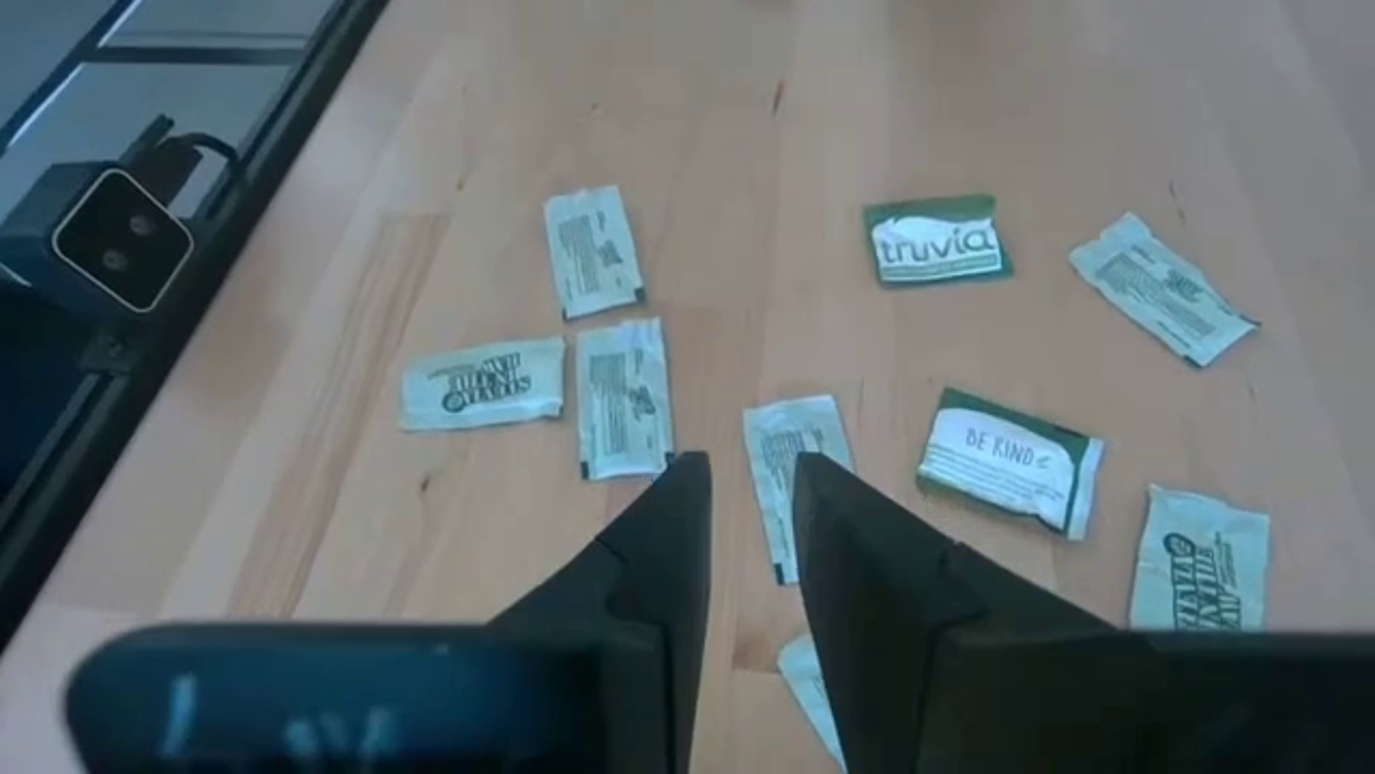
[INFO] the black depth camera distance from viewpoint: 255 millimetres.
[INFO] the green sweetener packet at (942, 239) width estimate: 48 millimetres.
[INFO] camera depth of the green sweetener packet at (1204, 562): 207 millimetres.
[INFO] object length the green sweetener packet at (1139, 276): 59 millimetres.
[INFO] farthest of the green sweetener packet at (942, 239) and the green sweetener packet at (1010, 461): The green sweetener packet at (942, 239).
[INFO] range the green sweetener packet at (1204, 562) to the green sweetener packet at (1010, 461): 60 millimetres.
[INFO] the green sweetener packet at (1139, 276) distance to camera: 261 millimetres.
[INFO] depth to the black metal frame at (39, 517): 246 millimetres.
